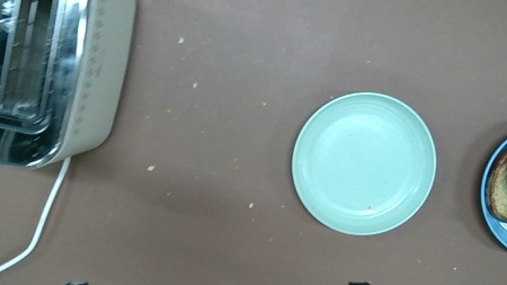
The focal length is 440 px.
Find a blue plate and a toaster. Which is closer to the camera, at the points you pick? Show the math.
Blue plate: at (363, 158), depth ≈ 61.2 cm
Toaster: at (27, 53), depth ≈ 45.3 cm
Compare the depths: 45.3 < 61.2
Answer: toaster
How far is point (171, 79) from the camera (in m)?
0.609
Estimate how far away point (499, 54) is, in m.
0.609
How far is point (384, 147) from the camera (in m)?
0.610
